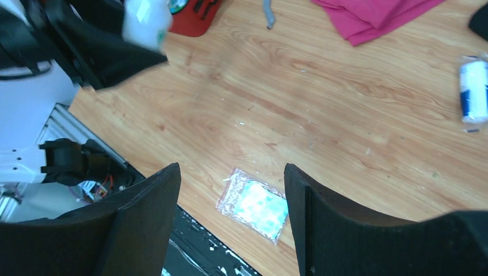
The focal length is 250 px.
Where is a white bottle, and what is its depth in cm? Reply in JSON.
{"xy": [148, 18], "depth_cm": 24.6}
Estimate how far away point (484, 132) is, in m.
0.338
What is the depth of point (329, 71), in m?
0.436
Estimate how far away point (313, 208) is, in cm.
8.9
